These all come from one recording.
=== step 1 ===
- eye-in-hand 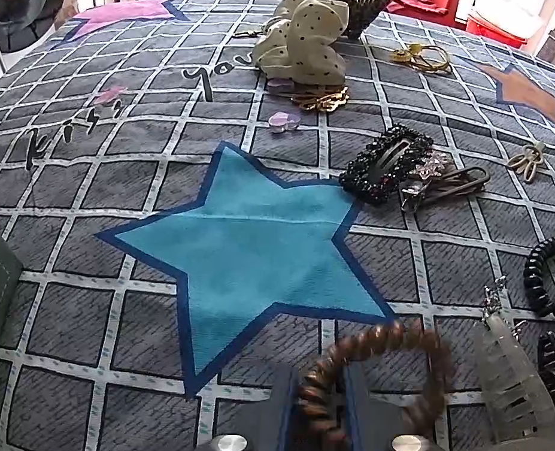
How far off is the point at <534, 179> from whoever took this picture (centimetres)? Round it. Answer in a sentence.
The point at <534, 179> sits 21 cm from the camera.

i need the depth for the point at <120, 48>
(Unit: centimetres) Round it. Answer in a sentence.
The point at <120, 48> sits 31 cm from the camera.

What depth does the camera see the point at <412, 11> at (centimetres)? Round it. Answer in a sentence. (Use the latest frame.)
The point at <412, 11> has a depth from the camera of 129 cm.

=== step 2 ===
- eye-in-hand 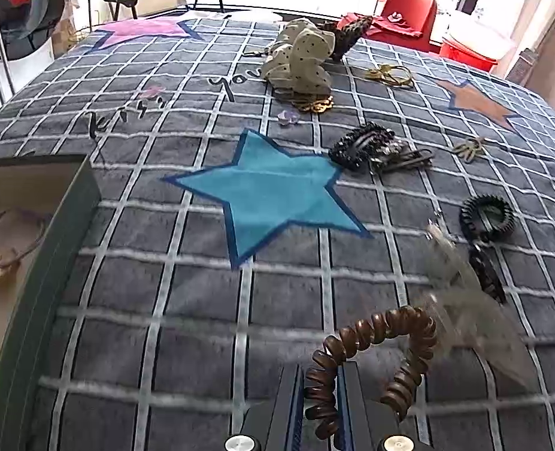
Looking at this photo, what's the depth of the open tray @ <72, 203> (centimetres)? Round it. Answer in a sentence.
Looking through the camera, the open tray @ <72, 203> is about 19 cm away.

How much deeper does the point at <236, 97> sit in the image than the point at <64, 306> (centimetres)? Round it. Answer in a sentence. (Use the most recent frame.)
The point at <236, 97> is more remote from the camera than the point at <64, 306> by 16 cm.

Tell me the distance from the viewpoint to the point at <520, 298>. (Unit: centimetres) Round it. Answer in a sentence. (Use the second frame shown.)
From the lens, the point at <520, 298> is about 20 cm away.

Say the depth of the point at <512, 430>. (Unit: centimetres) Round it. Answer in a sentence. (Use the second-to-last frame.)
The camera sees the point at <512, 430> at a depth of 10 cm.

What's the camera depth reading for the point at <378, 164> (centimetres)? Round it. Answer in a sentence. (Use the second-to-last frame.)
Judging by eye, the point at <378, 164> is 19 cm from the camera.

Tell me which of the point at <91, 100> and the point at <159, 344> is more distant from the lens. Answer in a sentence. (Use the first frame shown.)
For the point at <91, 100> versus the point at <159, 344>, the deeper object is the point at <91, 100>.

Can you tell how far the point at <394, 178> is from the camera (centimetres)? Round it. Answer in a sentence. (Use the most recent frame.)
The z-distance from the camera to the point at <394, 178> is 27 cm.

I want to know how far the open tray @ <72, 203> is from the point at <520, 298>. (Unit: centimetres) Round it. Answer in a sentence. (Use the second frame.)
The Euclidean distance from the open tray @ <72, 203> to the point at <520, 298> measures 28 cm.

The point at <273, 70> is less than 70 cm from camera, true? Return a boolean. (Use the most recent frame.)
True

